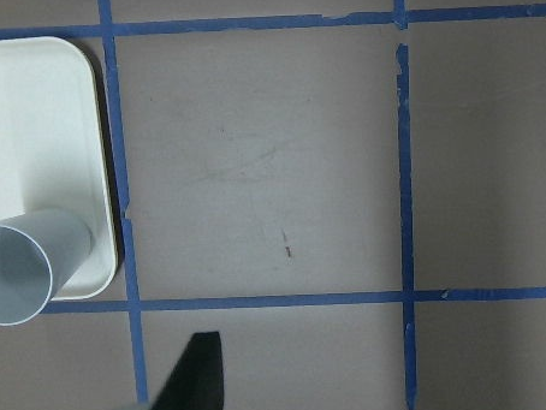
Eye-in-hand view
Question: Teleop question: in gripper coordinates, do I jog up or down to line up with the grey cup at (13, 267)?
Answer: down

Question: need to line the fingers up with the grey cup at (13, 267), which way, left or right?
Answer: left

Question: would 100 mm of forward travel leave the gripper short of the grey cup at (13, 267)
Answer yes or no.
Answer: yes

